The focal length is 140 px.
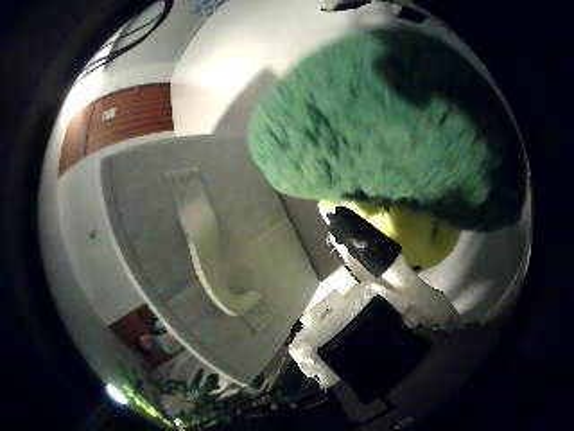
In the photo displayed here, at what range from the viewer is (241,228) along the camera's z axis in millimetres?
118

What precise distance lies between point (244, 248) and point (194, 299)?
0.191 ft

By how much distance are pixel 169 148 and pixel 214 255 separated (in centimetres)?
9.4

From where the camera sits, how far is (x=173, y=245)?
75 mm

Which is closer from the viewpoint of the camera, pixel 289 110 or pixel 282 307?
pixel 289 110

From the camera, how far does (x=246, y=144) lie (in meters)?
0.15

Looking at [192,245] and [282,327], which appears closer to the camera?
[192,245]

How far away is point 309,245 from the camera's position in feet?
0.55

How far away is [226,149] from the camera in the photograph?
0.412 ft

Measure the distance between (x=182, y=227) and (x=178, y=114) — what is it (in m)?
0.44

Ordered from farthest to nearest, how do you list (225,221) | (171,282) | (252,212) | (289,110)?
1. (252,212)
2. (225,221)
3. (171,282)
4. (289,110)

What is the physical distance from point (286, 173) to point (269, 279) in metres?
0.11

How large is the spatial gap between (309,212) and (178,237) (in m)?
0.13

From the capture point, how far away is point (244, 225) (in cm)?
12.2

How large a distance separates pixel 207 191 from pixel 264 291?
0.10 m

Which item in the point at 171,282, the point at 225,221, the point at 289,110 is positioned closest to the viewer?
the point at 289,110

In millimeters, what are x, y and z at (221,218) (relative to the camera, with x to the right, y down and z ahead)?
(-52, 5, 107)

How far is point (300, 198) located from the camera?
0.15m

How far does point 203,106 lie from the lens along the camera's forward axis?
0.20m

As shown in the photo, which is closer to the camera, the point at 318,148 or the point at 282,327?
the point at 318,148

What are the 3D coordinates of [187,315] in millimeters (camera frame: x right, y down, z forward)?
(-67, 72, 65)

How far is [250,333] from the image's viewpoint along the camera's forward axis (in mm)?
92

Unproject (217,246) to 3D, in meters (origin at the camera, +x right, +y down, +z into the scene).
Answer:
(-0.048, 0.025, 0.091)
